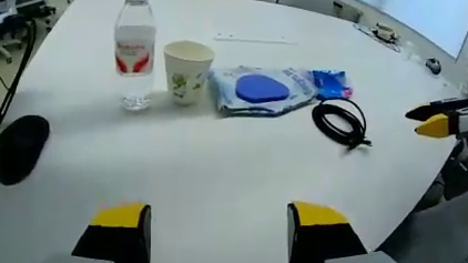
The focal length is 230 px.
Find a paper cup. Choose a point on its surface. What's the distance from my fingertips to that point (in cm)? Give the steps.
Where the fingertips would meet: at (215, 194), depth ≈ 12.4 cm
Paper cup: at (192, 63), depth ≈ 30.9 cm
Ahead = object depth − fingertip depth = 30.9 − 12.4 = 18.5 cm
Right of the fingertips ≈ -3.4 cm
Down from the fingertips ≈ -10.4 cm
Distance = √(ahead² + right² + down²) = √(18.5² + (-3.4)² + (-10.4)²) = 21.5 cm
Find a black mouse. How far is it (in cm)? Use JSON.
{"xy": [21, 141], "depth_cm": 20.3}
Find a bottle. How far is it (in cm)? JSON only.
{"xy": [135, 28], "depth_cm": 25.7}
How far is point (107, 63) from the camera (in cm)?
41.5
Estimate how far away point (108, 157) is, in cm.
25.1
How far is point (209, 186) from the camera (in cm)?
24.9
